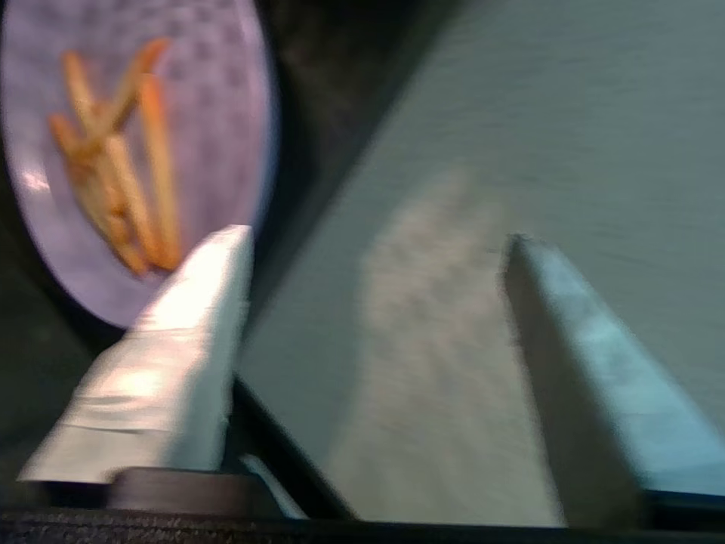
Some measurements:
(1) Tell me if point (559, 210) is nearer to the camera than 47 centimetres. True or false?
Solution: true
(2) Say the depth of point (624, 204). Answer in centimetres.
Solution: approx. 19.9 centimetres
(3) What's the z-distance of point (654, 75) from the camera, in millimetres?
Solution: approx. 185 millimetres
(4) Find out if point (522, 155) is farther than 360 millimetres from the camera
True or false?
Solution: false
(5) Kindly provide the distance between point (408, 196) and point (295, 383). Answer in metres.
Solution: approx. 0.135 metres
